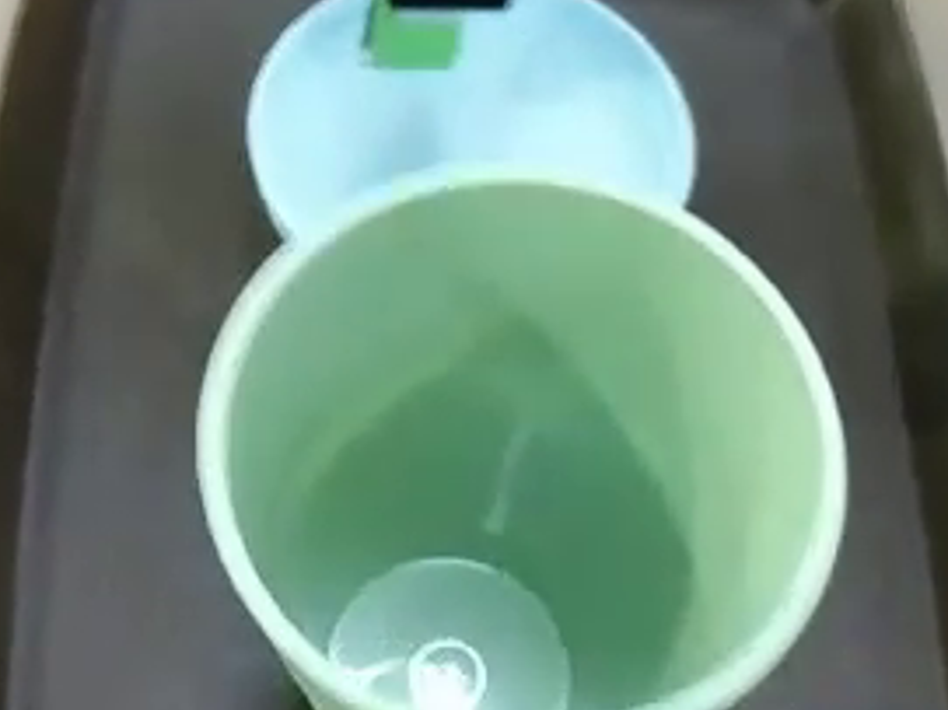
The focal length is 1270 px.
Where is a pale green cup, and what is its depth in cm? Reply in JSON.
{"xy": [526, 456], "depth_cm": 26.2}
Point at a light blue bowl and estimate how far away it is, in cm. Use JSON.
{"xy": [554, 89], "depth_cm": 32.9}
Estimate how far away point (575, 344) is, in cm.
21.8
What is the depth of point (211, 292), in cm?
34.9
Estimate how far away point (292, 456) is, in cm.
21.1
